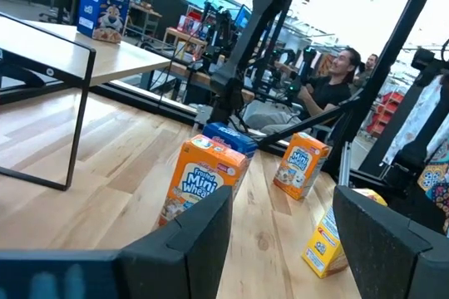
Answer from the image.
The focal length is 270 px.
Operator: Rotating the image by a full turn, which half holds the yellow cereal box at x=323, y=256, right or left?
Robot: right
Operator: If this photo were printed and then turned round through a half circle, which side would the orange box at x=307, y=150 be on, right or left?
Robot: left
